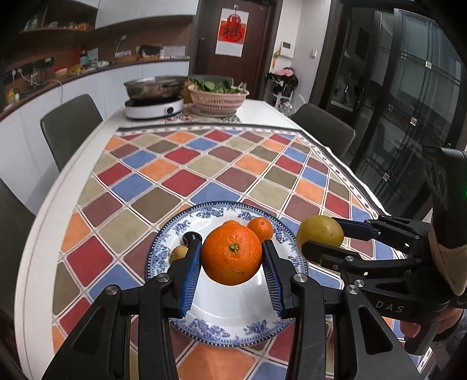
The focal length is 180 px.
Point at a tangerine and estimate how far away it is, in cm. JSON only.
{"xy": [231, 251], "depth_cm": 9.9}
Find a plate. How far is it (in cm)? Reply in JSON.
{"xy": [237, 316], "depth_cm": 17.7}
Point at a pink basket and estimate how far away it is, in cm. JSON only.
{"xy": [214, 103], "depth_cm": 57.6}
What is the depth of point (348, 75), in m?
1.704
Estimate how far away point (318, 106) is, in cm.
158.8
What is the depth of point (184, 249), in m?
0.210
